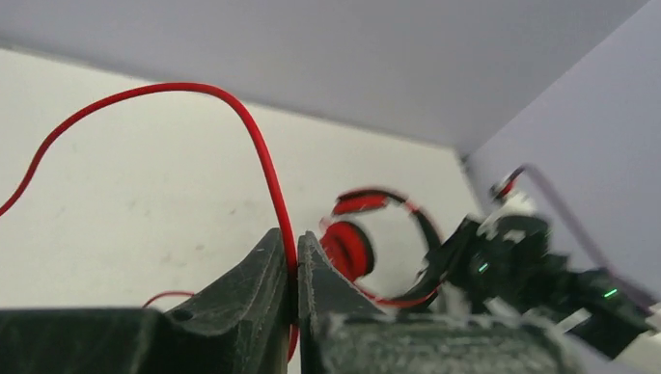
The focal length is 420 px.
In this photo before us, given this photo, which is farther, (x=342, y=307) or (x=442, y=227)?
(x=442, y=227)

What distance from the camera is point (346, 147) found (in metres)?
0.954

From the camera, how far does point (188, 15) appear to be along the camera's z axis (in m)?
0.714

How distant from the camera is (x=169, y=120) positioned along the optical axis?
76.1 centimetres

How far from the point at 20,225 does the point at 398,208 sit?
0.678 metres

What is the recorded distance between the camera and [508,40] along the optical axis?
2.938 feet

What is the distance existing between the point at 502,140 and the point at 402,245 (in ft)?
1.577

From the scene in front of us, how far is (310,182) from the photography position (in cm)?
83.8

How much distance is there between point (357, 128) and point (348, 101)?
8.2 cm

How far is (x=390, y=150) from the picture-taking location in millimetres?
1023

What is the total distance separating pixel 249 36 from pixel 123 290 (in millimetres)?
493

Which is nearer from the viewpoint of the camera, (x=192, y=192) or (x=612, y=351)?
(x=612, y=351)

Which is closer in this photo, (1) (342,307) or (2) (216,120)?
(1) (342,307)

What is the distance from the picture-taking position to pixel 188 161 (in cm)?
73.1

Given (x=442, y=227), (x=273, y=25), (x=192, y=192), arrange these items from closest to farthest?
(x=192, y=192)
(x=273, y=25)
(x=442, y=227)

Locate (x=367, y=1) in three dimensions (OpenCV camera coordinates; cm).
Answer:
(6.5, -33.6, 75.9)

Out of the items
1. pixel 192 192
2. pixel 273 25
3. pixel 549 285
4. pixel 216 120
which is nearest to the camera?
pixel 549 285

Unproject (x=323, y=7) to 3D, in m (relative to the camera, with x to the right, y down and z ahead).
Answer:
(-0.013, -0.324, 0.752)

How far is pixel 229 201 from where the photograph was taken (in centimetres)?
72.1

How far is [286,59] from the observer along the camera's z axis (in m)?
0.829

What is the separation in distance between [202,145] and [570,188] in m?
0.799

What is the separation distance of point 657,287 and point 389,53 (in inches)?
26.21

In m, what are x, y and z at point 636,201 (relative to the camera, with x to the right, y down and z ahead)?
(0.592, 0.029, 0.836)
